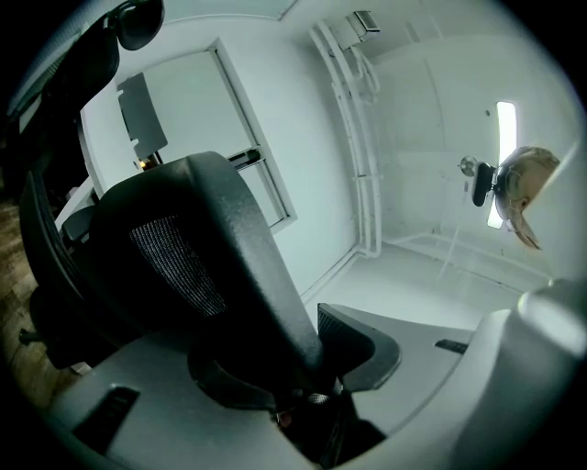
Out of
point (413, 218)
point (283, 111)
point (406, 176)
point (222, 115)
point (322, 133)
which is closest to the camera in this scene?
point (222, 115)

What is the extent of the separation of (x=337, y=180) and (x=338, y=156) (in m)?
0.323

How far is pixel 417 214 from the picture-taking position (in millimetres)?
1828

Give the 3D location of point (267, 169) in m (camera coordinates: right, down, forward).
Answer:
(-0.264, -0.693, 1.337)

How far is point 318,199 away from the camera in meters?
1.608

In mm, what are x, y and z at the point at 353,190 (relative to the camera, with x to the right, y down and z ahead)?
(921, -705, 1964)

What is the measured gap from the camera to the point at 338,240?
2.030 meters

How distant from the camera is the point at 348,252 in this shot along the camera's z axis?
2.237m

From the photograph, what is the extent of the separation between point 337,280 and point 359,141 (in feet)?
6.577

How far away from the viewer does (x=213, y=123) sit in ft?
3.010

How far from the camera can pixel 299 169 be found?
1.363 metres

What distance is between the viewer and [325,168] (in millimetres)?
1551

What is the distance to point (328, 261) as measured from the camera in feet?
6.591

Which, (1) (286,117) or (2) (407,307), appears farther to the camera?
(2) (407,307)

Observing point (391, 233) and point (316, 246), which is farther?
point (391, 233)

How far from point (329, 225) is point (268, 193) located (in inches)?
35.77

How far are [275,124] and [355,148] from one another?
0.970m
